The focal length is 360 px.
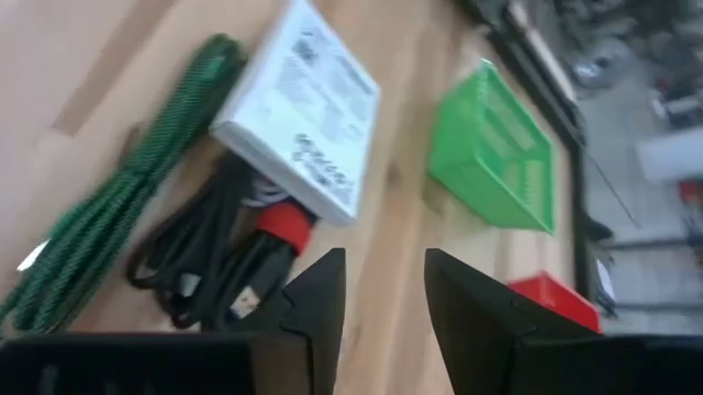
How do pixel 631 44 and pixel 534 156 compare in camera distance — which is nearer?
pixel 534 156

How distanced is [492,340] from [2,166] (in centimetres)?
18.0

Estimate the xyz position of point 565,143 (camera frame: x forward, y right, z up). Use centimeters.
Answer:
(60.8, 36.1, 9.7)

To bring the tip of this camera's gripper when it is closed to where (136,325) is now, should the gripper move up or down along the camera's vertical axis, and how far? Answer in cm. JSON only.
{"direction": "down", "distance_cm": 3.6}

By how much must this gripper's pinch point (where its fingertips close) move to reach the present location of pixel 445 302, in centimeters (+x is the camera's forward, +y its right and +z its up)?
(-2.1, 1.2, -0.7)

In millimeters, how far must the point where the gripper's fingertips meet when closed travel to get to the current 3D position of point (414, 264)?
186

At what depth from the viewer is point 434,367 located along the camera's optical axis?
281 mm

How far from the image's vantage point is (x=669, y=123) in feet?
11.670

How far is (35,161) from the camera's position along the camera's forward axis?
143 millimetres

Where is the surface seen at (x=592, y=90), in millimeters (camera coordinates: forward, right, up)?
(3862, 2603, 1192)

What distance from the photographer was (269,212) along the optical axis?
7.50 inches

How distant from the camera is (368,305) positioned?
0.247 m

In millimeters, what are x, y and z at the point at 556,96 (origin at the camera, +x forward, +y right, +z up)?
(577, 329, 169)

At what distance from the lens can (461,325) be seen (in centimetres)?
7.9

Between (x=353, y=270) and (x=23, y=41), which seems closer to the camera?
(x=23, y=41)

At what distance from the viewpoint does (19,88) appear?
0.144m

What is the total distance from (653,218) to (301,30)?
3955 mm

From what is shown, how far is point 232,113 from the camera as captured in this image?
0.493 feet

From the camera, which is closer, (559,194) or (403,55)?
(403,55)

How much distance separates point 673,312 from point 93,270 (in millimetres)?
3541

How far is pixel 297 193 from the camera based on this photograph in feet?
0.592

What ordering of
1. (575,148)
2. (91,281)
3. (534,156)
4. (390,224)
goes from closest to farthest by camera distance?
(91,281) → (390,224) → (534,156) → (575,148)

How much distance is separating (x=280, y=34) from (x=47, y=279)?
0.485 feet

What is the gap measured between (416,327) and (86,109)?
24.8cm

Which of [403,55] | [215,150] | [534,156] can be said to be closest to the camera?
[215,150]

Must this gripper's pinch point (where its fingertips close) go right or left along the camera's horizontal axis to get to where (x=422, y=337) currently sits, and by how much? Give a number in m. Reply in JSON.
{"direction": "right", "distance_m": 0.043}

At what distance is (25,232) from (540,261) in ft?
1.604
